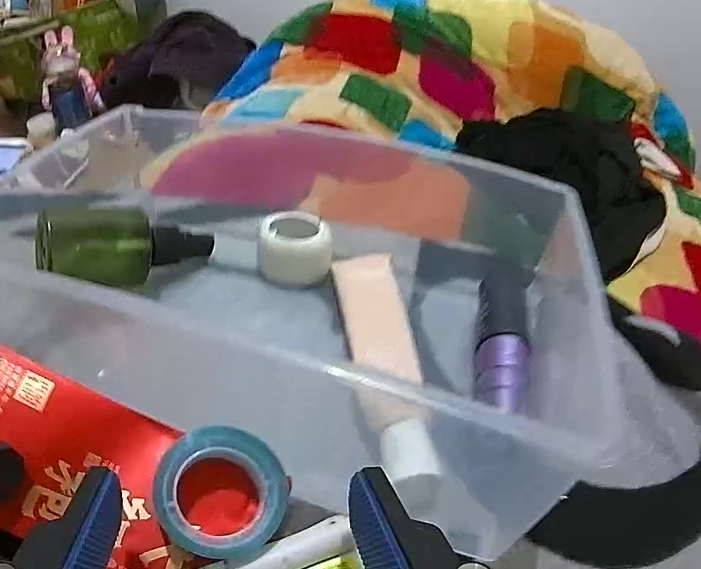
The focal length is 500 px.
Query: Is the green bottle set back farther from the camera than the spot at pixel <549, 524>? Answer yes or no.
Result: yes
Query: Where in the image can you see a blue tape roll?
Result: <222, 491>
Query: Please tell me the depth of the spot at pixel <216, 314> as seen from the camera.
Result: 0.236 m
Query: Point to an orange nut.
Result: not in view
